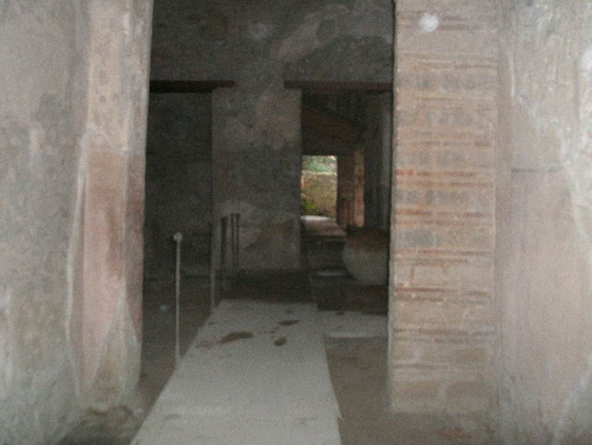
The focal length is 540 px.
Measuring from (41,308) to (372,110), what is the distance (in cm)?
852

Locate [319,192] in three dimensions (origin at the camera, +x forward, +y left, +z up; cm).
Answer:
(1909, -83, 106)

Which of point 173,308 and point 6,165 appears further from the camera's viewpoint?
point 173,308

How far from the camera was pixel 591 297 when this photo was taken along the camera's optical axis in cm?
194

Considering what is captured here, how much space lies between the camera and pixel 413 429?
109 inches

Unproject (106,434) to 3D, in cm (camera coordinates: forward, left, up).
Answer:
(275, 97, -108)

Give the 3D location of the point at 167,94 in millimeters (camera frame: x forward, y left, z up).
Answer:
(9562, 2278, 2273)

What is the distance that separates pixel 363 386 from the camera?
3.41 meters

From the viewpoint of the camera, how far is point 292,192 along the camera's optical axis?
746 cm

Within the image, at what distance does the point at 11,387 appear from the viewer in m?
2.25

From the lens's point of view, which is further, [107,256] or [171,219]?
[171,219]

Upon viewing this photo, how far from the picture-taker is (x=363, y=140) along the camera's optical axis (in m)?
12.5

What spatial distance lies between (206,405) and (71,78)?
174cm

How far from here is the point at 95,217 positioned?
290 centimetres

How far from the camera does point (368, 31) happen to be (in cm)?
712

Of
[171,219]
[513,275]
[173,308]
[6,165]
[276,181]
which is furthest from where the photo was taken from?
[171,219]

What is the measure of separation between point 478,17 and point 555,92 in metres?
0.88

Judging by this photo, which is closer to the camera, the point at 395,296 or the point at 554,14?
the point at 554,14

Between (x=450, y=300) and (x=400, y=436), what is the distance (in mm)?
740

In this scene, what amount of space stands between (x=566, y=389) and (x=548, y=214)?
687 mm

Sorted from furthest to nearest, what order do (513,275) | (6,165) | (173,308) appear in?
(173,308)
(513,275)
(6,165)

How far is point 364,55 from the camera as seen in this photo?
7.20m

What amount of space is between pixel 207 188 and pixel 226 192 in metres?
2.38
